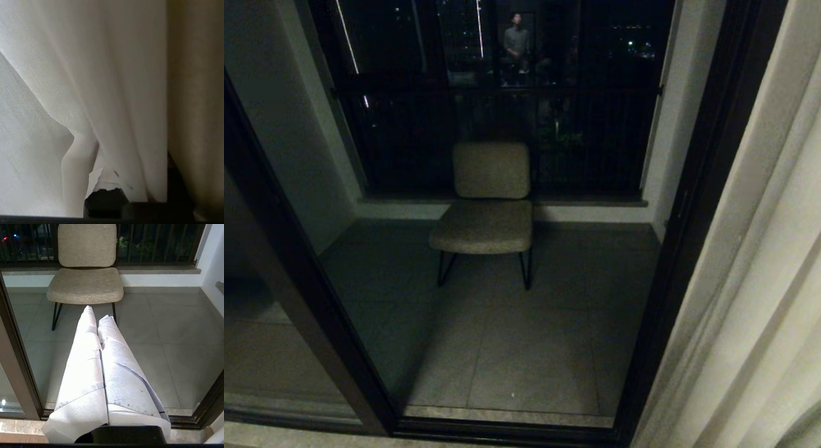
Looking through the camera, pixel (181,324) is about 1.94 m away.
Measured in 3D, the distance from pixel (181,324) to pixel (202,344) is 0.27 m.
Of pixel (148,268) and pixel (42,350), the shallower in depth is pixel (42,350).
From where the picture was taken, pixel (146,248) is about 2.15 m away.
The range from the camera to pixel (127,310) is 2.06 m.
